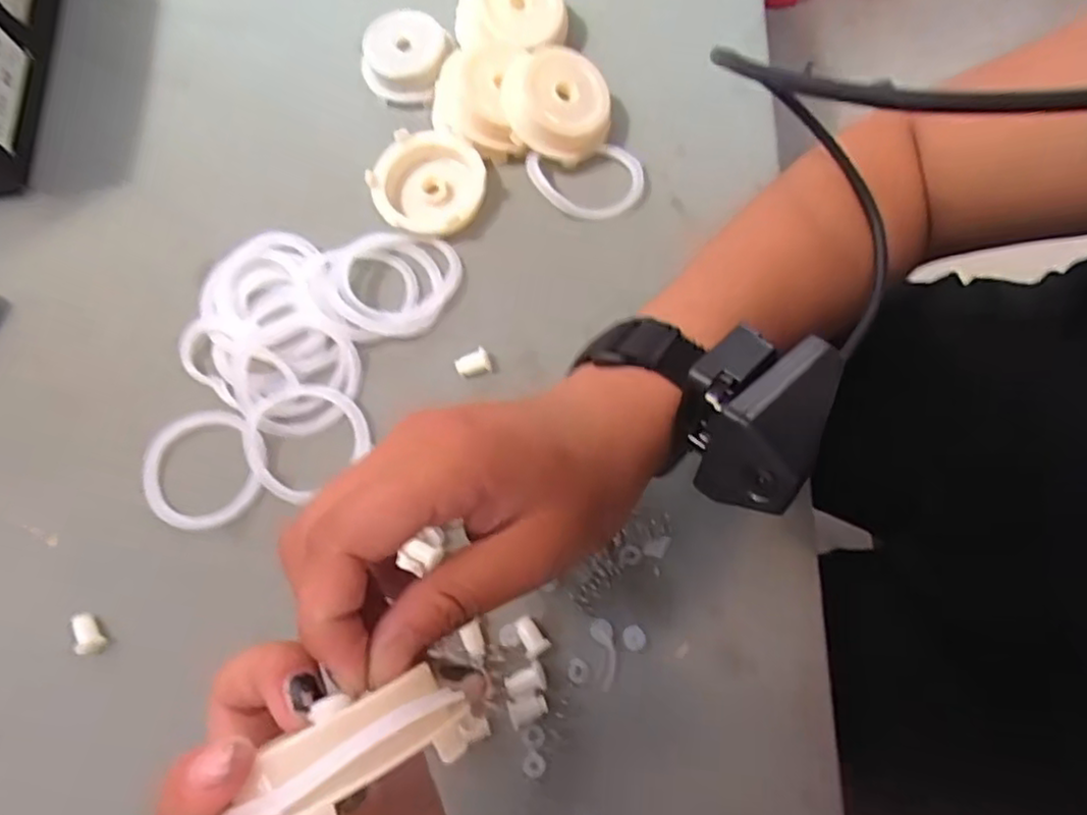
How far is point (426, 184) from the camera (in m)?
0.371
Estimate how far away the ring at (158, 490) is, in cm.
33.8
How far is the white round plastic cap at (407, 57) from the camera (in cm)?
40.3
